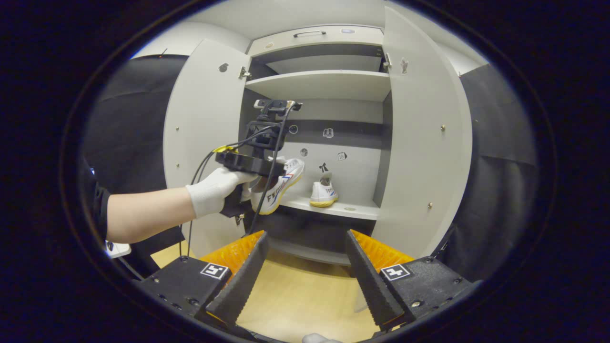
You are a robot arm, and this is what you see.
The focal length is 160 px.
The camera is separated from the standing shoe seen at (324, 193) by 435 mm.
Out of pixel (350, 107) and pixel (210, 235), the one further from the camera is pixel (350, 107).
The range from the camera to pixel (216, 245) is 387 mm.
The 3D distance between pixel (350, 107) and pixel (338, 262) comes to 670 mm.
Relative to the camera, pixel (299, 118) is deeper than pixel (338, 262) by 243 mm.
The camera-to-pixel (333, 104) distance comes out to 590 mm.
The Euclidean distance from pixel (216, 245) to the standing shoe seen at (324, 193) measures 404 mm.
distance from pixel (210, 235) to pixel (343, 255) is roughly 443 mm
